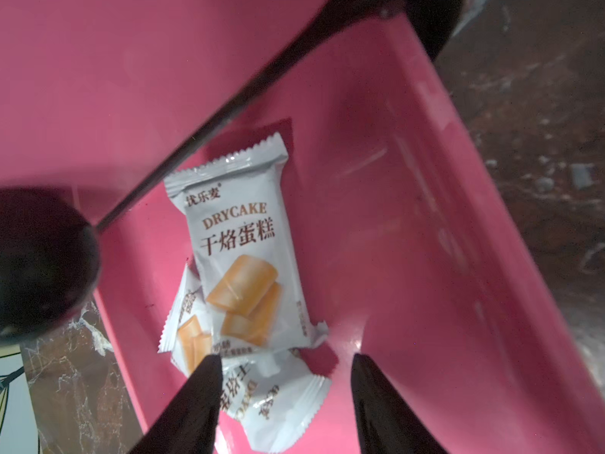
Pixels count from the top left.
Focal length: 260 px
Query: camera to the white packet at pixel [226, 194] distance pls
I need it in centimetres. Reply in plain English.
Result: The depth is 10.3cm.
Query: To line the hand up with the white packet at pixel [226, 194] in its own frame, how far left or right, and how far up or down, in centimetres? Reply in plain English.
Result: Go 2.4cm left and 5.1cm up.
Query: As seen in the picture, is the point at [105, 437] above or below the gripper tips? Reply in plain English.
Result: In the picture, the point at [105, 437] is below the gripper tips.
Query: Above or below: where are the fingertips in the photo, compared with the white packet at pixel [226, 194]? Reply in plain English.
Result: The fingertips appear below the white packet at pixel [226, 194] in the photo.
